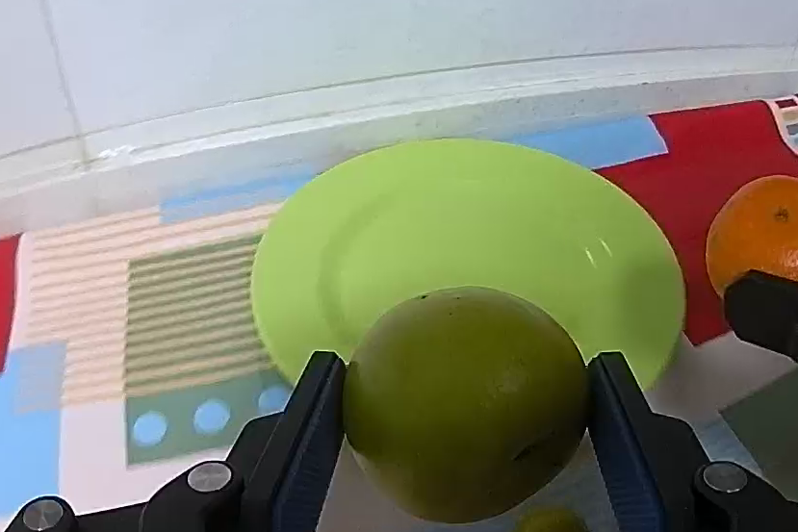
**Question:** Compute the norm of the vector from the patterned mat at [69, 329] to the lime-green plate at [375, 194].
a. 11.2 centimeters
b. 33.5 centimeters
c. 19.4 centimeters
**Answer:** c

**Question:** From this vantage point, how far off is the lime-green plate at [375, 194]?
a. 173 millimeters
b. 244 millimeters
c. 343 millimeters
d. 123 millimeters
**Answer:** c

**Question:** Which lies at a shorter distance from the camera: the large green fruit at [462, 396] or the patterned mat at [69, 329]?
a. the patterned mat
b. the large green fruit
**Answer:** b

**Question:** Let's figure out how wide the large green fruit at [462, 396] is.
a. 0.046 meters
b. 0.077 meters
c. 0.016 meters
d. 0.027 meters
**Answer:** a

